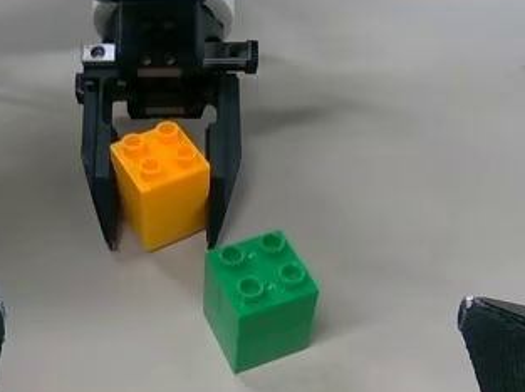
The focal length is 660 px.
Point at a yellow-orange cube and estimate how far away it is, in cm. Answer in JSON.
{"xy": [165, 176], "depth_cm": 26.5}
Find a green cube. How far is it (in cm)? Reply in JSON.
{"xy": [262, 294], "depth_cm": 22.5}
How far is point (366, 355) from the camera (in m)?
0.251
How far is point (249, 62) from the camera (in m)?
0.287
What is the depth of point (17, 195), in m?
0.315
